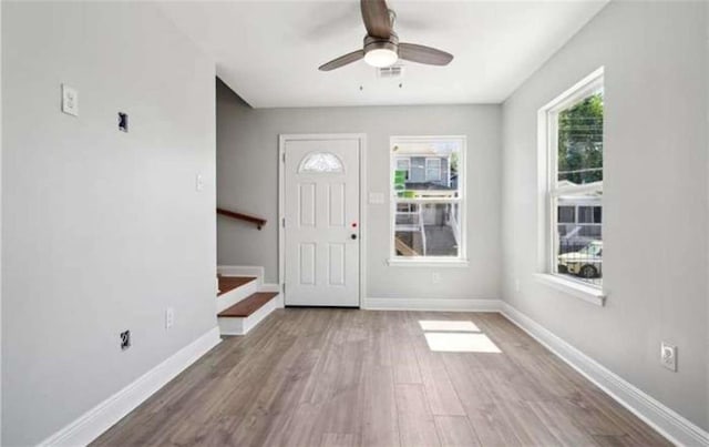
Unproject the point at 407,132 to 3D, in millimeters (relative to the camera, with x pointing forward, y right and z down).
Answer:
(4465, 614, -1061)

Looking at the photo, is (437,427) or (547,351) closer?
(437,427)

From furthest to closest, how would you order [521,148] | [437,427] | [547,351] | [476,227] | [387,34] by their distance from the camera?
1. [476,227]
2. [521,148]
3. [547,351]
4. [387,34]
5. [437,427]

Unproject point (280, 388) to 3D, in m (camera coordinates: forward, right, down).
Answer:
(2.37, -0.46, 1.02)

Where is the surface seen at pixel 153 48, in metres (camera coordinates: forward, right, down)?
(2.37, -1.25, -1.09)

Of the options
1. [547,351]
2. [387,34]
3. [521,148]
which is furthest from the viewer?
[521,148]

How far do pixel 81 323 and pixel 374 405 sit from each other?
1535 mm

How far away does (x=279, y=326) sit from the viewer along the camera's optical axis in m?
3.76

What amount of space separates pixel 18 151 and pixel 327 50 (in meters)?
2.17

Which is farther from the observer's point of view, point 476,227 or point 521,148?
point 476,227

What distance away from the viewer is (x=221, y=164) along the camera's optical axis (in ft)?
15.1

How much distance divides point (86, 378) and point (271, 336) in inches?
68.0

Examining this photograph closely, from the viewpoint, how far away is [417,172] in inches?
179

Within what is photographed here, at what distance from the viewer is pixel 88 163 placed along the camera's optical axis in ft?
5.93

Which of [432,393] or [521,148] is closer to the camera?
[432,393]

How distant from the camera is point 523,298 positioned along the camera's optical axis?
3.74 meters

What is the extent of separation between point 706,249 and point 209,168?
315cm

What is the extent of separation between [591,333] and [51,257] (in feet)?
10.0

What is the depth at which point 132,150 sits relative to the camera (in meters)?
2.15

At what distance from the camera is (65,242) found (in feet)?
5.48

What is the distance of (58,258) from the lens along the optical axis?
1628 mm

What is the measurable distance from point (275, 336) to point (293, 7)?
2605 mm

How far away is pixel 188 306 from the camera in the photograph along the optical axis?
2.80 meters
